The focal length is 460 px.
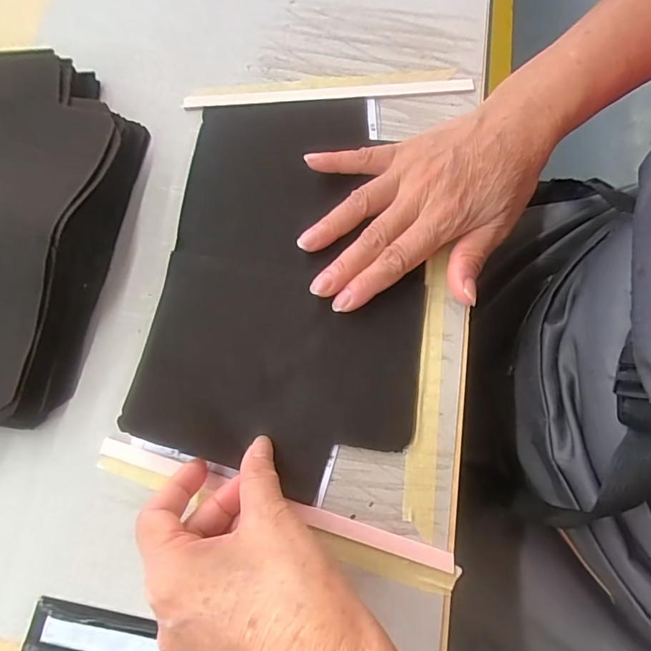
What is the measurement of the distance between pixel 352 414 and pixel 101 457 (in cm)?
15.6

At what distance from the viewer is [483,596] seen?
356 millimetres

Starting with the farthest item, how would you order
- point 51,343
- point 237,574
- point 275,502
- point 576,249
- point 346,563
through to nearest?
point 576,249 → point 51,343 → point 346,563 → point 275,502 → point 237,574

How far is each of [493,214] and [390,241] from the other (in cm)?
6.5

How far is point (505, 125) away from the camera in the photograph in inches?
11.24

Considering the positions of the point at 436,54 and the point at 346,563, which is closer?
the point at 346,563

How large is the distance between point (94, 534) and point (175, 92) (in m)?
0.318

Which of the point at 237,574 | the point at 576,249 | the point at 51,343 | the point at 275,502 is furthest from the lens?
the point at 576,249

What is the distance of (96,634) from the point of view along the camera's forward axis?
0.255m

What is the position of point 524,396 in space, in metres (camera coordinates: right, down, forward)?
(0.148, 0.053, 0.344)

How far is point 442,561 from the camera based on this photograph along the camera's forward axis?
25.8 cm

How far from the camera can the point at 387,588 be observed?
0.842 feet

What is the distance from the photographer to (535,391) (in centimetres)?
32.8

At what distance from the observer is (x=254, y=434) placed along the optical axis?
0.916ft

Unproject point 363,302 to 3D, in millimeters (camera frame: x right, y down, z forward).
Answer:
(24, -14, 294)

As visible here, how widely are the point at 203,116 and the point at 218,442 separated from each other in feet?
0.799

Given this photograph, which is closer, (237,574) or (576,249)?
(237,574)

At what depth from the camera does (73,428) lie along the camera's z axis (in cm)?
28.8

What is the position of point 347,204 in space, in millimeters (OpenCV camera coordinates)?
(14, -80, 304)

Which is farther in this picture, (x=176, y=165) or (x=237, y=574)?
(x=176, y=165)

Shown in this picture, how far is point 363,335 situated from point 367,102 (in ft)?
0.596

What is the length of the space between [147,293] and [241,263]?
0.221 feet

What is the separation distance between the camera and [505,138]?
0.928 ft
